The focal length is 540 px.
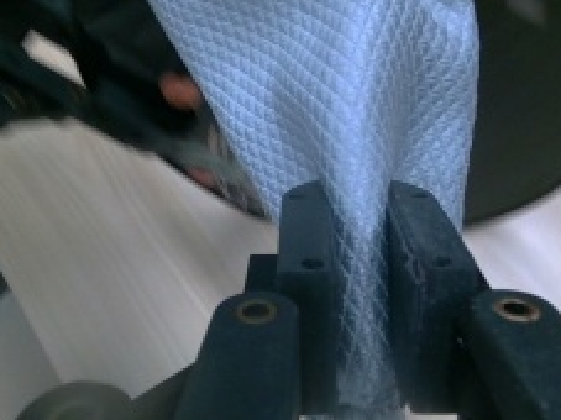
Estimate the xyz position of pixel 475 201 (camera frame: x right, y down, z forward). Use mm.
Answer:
(97, -4, 263)

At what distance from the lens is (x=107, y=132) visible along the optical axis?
0.701ft

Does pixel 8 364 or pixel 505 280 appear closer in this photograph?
pixel 505 280

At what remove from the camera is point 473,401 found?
0.238ft

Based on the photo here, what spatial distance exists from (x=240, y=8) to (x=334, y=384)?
0.071 metres

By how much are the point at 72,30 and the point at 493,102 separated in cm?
15.8

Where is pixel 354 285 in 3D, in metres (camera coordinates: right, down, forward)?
(0.013, 0.013, 0.094)

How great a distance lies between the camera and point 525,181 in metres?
0.237

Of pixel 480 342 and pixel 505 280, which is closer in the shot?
pixel 480 342

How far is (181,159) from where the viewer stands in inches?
9.87

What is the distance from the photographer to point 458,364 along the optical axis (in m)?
0.076

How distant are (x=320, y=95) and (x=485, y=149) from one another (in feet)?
0.493

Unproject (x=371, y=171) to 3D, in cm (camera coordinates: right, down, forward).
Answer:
(1.7, -0.7, 9.6)

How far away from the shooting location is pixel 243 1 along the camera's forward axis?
103mm

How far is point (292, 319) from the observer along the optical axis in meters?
0.068

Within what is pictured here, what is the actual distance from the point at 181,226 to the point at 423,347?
246 millimetres

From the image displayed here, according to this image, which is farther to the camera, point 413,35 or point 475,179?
point 475,179

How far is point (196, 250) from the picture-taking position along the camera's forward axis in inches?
12.02

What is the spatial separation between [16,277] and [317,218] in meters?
0.281

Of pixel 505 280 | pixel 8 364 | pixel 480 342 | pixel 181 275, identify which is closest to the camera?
pixel 480 342

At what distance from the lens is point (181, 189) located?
0.316 meters

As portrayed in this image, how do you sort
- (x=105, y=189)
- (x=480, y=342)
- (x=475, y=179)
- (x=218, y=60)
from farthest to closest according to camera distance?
(x=105, y=189) → (x=475, y=179) → (x=218, y=60) → (x=480, y=342)

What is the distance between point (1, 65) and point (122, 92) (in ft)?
0.137
